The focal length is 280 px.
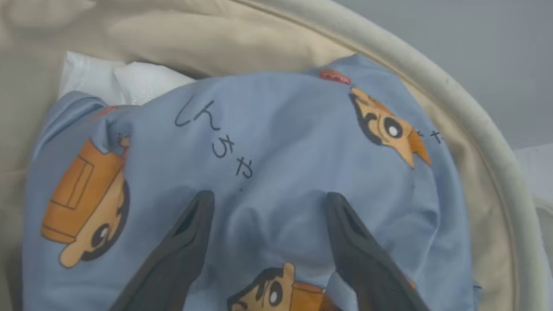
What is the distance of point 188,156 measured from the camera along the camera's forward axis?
110mm

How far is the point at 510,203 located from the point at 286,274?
5.21 inches

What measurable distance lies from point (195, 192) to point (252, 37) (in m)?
0.091

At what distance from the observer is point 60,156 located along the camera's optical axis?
0.413 feet

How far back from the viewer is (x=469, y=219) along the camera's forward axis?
16.6 cm

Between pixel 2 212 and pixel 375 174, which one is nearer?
pixel 375 174

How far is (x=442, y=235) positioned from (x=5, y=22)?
0.224 m

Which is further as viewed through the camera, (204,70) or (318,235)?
(204,70)

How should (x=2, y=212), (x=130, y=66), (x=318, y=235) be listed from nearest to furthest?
1. (x=318, y=235)
2. (x=2, y=212)
3. (x=130, y=66)

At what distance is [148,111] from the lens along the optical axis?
0.120 meters

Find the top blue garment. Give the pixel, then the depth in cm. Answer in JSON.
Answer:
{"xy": [280, 140], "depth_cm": 10.9}

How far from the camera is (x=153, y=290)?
0.213ft

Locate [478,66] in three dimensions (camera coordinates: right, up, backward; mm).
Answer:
(129, 57, -180)

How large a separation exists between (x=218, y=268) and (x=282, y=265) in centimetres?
2.4

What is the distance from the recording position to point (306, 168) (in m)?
0.102

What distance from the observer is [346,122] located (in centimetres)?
11.0

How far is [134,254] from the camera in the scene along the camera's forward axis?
102 mm

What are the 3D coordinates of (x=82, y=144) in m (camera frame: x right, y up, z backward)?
(-0.081, 0.005, -0.119)
